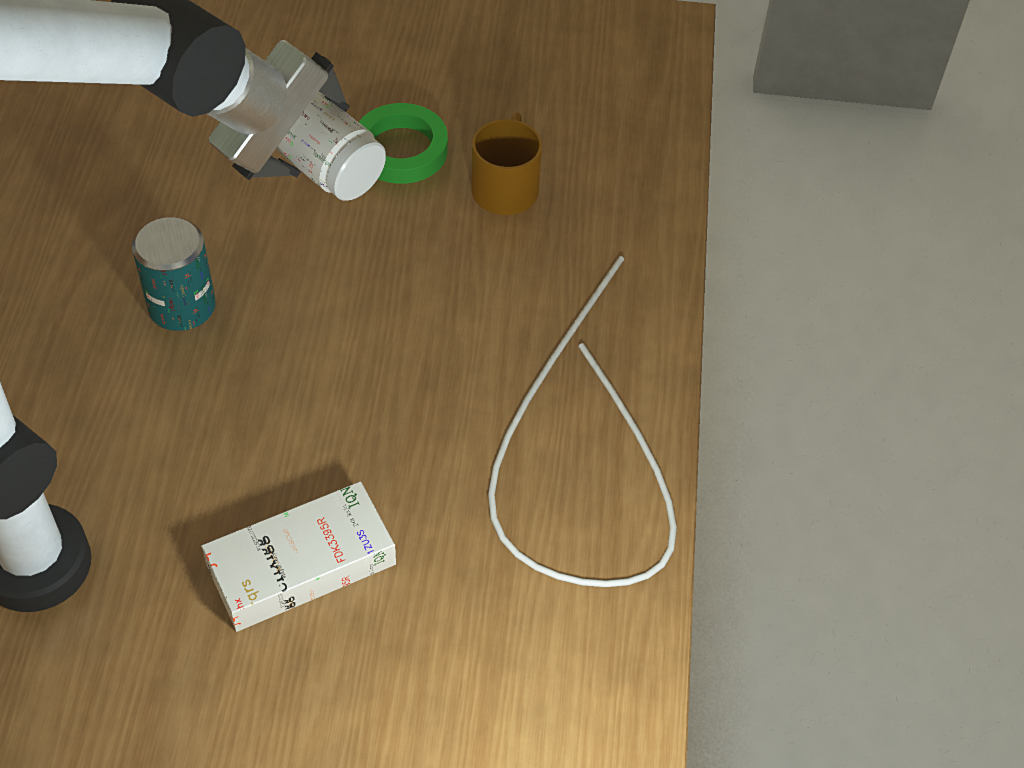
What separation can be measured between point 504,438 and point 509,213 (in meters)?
0.32

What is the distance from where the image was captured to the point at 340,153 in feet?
4.64

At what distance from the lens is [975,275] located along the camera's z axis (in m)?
2.82

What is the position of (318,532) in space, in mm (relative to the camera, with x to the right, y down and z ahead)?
(-187, 143, 1453)

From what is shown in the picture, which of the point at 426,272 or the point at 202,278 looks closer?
the point at 202,278

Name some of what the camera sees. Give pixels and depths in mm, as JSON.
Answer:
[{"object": "mug", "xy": [506, 151], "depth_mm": 1782}]

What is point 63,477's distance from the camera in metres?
1.53

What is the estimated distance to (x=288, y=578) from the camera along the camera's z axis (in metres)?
1.42

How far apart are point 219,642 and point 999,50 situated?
2406 mm

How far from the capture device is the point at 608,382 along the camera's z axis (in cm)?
161.2

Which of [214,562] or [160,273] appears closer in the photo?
[214,562]

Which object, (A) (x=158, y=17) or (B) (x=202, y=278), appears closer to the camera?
(A) (x=158, y=17)

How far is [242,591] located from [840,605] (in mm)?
1267

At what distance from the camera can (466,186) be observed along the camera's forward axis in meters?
1.78

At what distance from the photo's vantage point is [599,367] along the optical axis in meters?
1.62

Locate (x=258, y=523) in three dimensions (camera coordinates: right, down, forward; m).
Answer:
(-0.246, 0.135, 1.457)

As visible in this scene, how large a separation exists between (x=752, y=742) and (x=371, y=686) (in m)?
1.02

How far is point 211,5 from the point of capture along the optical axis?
195.8cm
